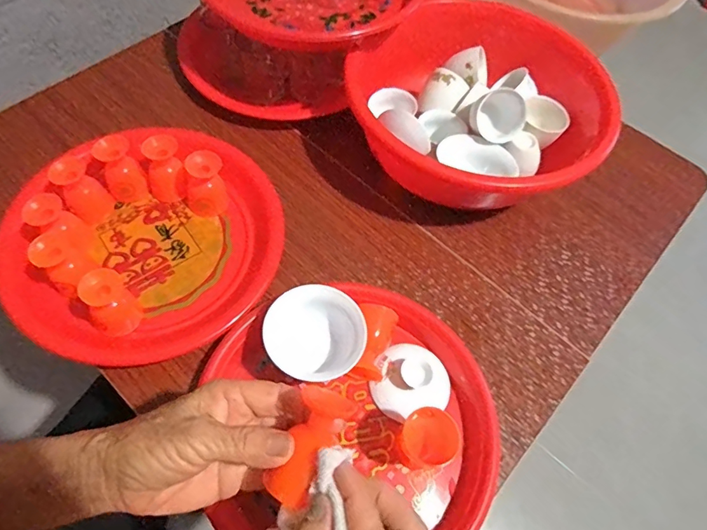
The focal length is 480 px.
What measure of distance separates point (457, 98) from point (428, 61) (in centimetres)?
8.7

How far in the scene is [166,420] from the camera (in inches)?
10.60

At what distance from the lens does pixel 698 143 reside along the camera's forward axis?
1.849 metres

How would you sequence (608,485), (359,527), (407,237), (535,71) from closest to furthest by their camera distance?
(359,527), (407,237), (535,71), (608,485)

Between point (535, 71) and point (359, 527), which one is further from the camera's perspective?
point (535, 71)

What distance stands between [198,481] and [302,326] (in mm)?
158

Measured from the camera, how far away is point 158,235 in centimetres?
47.2

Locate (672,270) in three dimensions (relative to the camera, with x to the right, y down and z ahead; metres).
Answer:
(0.793, 0.013, 1.236)

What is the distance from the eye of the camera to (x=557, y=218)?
53.9 cm

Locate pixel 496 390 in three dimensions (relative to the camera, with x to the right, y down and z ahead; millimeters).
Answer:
(129, 114, 441)

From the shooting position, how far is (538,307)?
1.590 feet

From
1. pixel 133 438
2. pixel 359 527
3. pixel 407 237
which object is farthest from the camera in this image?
pixel 407 237

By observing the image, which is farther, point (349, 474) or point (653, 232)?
point (653, 232)

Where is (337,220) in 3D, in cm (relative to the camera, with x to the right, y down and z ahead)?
(-1.7, -4.8, 51.3)

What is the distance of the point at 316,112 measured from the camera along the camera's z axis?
1.833 ft

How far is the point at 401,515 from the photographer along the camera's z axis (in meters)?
0.255

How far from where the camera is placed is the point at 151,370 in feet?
1.369

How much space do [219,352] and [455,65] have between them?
0.429 m

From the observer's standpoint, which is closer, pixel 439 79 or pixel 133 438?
pixel 133 438

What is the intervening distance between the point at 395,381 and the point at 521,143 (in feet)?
0.940

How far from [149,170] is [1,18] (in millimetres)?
477

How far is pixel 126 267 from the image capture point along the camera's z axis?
45.1cm

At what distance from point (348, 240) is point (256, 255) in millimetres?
98
